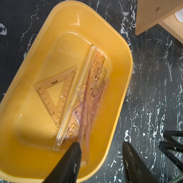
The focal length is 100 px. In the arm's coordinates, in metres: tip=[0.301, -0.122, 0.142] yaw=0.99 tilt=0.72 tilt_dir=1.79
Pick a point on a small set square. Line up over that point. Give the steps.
Small set square: pixel (68, 89)
Going straight down, the gripper lands at: (68, 118)
Offset right in the picture: about -0.002 m
Offset up in the picture: about 0.055 m
Picture right, in the arm's axes = (cos(yaw), sin(yaw)) = (cos(0.99), sin(0.99)) = (0.549, 0.836)
Picture up, in the arm's axes = (-sin(yaw), cos(yaw)) = (-0.836, 0.549)
Move = offset right * picture right + offset up * picture up = -0.002 * (0.549, 0.836) + 0.055 * (-0.836, 0.549) = (-0.047, 0.029) m
Target = tip + move = (0.301, -0.122) + (-0.047, 0.029) = (0.254, -0.093) m
Distance to move = sqrt((-0.047)^2 + 0.029^2) = 0.055 m
Lined up before the move (within 0.02 m)? 0.055 >= 0.02, so no
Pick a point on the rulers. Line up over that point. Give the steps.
Rulers: pixel (93, 89)
Going straight down, the gripper lands at: (68, 118)
Offset right in the picture: about 0.054 m
Offset up in the picture: about 0.056 m
Picture right, in the arm's axes = (cos(yaw), sin(yaw)) = (cos(0.99), sin(0.99)) = (0.549, 0.836)
Picture up, in the arm's axes = (-sin(yaw), cos(yaw)) = (-0.836, 0.549)
Move = offset right * picture right + offset up * picture up = 0.054 * (0.549, 0.836) + 0.056 * (-0.836, 0.549) = (-0.017, 0.076) m
Target = tip + move = (0.301, -0.122) + (-0.017, 0.076) = (0.284, -0.046) m
Distance to move = sqrt((-0.017)^2 + 0.076^2) = 0.078 m
Lined up before the move (within 0.02 m)? 0.078 >= 0.02, so no
